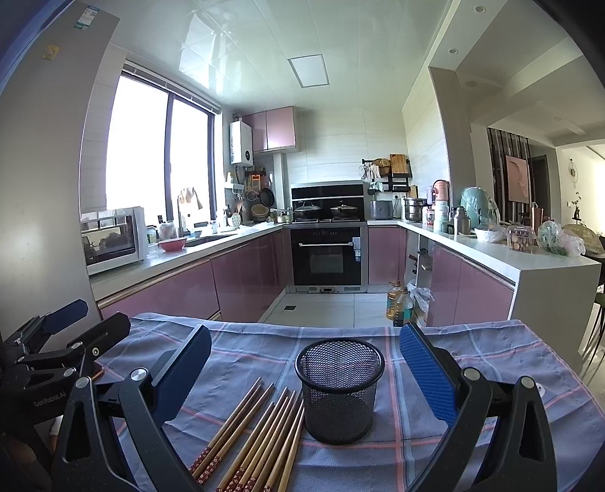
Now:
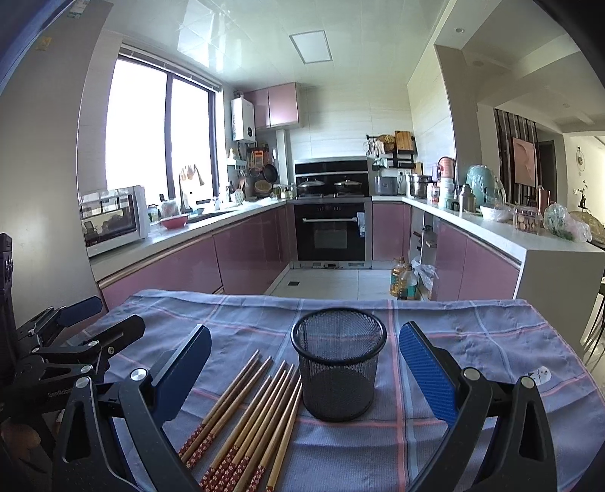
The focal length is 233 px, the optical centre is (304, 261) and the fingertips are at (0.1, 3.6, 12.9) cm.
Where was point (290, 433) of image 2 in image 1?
[294, 455]
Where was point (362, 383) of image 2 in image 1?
[362, 408]
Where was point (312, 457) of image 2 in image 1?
[315, 477]
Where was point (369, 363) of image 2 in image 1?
[368, 390]
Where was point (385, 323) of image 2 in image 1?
[383, 351]
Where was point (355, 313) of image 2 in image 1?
[354, 343]
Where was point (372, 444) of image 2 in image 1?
[372, 464]
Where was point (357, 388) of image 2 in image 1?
[357, 413]
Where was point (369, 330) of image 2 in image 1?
[368, 358]
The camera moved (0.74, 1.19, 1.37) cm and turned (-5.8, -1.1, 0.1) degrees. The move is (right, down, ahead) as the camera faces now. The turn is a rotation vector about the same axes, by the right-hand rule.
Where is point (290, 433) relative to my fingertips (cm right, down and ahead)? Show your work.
Match in image 1: (294, 455)
Lens distortion: too large to triangulate
Estimated depth ~ 18.6 cm
Right of the camera ~ -1.4 cm
Down from the camera ~ 17.1 cm
From the fingertips = (right, down, depth) - fingertips = (-1.4, 17.1, 18.6) - (0.1, 3.6, 12.9) = (-1.5, 13.5, 5.7) cm
If I closed now, would that point be between the fingertips? no
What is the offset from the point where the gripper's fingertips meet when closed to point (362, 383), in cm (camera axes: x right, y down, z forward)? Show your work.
Match in image 1: (362, 408)
Lens distortion: too large to triangulate
Estimated depth ~ 19.0 cm
Right of the camera ~ 5.4 cm
Down from the camera ~ 11.3 cm
From the fingertips = (right, down, depth) - fingertips = (5.4, 11.3, 19.0) - (0.1, 3.6, 12.9) = (5.3, 7.7, 6.1) cm
If I closed now, would that point be between the fingertips? no
